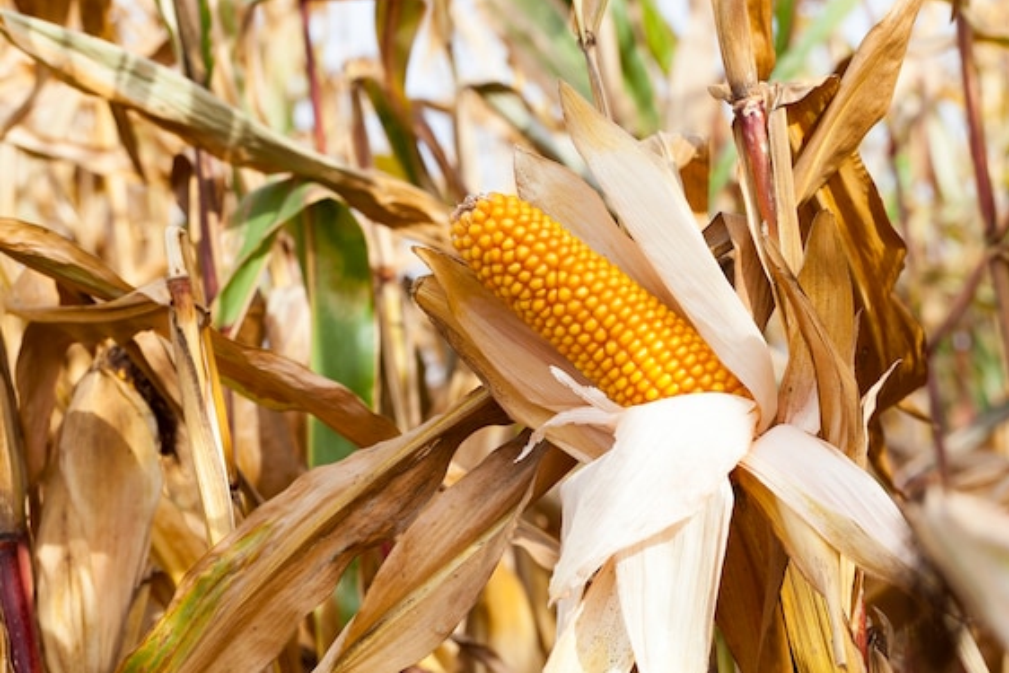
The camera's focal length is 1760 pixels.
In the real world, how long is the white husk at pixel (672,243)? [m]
0.181 m
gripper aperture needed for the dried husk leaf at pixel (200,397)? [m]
0.020 m
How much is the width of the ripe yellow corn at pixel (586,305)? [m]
0.047 m
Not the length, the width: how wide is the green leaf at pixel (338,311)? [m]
0.043 m
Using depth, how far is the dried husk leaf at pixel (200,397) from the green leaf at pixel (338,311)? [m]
0.309 m
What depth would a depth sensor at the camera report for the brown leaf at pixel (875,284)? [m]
0.947 m
